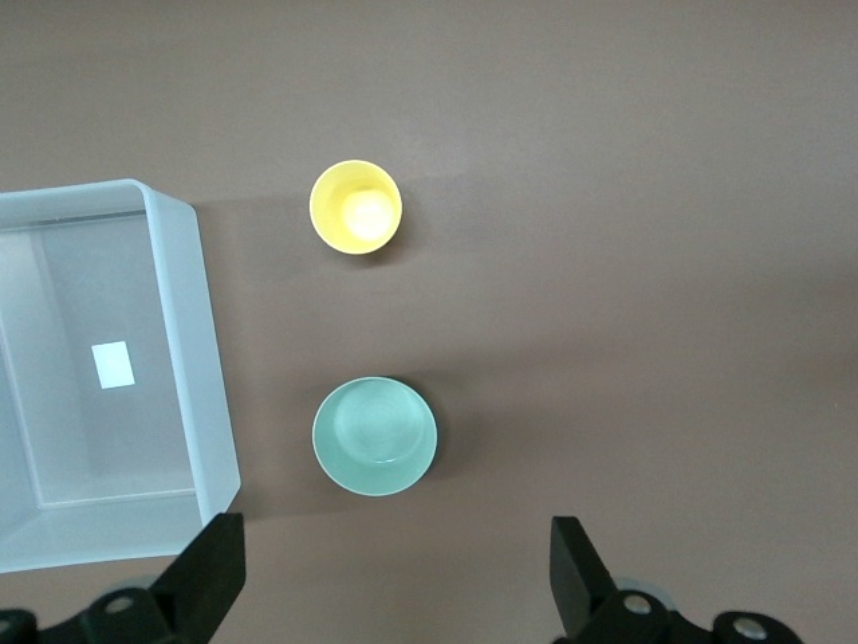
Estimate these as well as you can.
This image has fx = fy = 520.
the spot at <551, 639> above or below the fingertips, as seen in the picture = Below
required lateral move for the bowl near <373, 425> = Left
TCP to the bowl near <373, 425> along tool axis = 14.2 in
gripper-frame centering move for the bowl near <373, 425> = Left 2.0 in and down 2.7 in
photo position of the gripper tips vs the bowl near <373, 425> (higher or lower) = Lower
